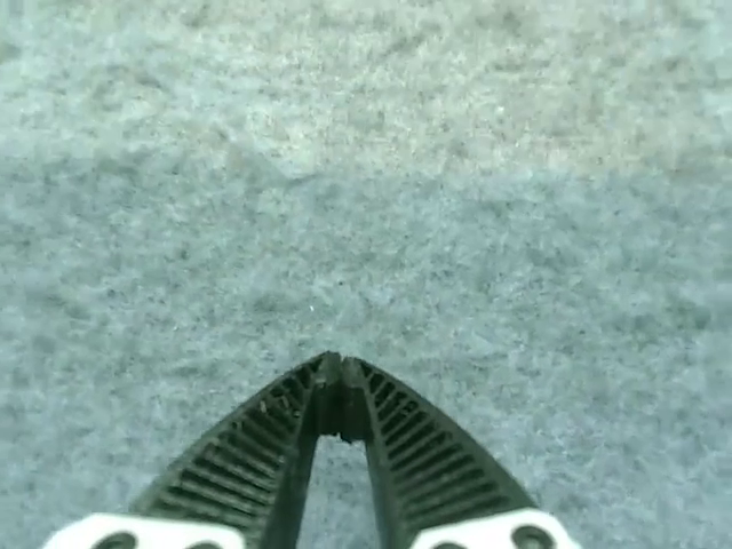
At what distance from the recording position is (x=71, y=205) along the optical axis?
160 millimetres

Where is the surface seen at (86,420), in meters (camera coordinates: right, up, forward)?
(-0.082, -0.041, 0.145)

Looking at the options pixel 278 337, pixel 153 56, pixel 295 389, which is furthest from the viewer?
pixel 153 56

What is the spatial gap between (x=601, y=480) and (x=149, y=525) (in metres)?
0.109

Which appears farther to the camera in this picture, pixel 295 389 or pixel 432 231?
pixel 432 231

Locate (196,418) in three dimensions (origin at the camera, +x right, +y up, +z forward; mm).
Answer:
(-51, -40, 143)

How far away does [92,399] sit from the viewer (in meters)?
0.146

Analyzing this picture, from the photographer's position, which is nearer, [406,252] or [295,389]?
[295,389]

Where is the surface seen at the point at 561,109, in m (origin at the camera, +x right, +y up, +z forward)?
(0.055, 0.050, 0.155)

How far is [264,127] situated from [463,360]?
0.093m

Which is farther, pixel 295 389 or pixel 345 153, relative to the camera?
pixel 345 153

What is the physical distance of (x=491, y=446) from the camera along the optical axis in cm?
13.6

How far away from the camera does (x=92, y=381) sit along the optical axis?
0.148 m

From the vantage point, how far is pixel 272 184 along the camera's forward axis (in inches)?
6.18

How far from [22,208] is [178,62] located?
0.067 m

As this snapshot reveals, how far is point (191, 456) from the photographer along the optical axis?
0.089 metres

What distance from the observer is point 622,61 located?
158mm

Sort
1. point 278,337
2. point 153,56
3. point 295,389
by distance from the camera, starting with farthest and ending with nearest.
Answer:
point 153,56
point 278,337
point 295,389

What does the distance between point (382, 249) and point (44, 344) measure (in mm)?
103

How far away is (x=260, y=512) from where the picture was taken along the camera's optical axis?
0.080 metres

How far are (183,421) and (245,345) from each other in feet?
0.086

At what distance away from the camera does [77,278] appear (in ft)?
0.507

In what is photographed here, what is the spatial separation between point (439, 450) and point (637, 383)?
0.236 feet
